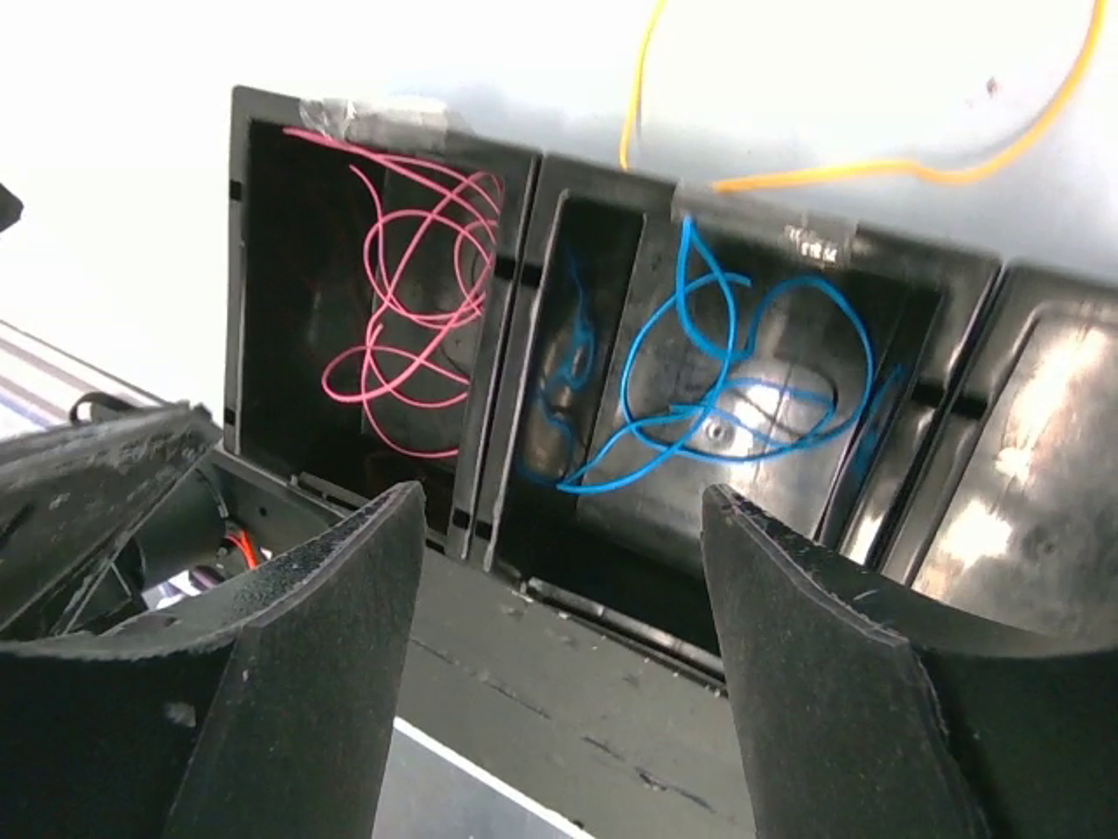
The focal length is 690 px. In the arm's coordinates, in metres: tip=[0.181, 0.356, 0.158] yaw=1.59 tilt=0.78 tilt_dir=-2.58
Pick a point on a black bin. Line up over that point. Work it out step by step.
Black bin: at (339, 187)
Where the gripper would land: (723, 392)
Error right in the picture ≈ -0.151 m
Error up in the picture ≈ 0.080 m
Picture right, in the arm's axes = (cos(yaw), sin(yaw)) = (cos(1.59), sin(1.59)) = (-0.019, 1.000)
Picture up, in the arm's axes = (-sin(yaw), cos(yaw)) = (-1.000, -0.019)
Move = error right × picture right + error up × picture up = -0.151 × (-0.019, 1.000) + 0.080 × (-1.000, -0.019) = (-0.077, -0.153) m
Target = tip + move = (0.181, 0.356) + (-0.077, -0.153) = (0.104, 0.203) m
Length of the move = √((-0.077)² + (-0.153)²) = 0.171 m
Lined up to begin with (within 0.02 m)? 0.171 ≥ 0.02, so no
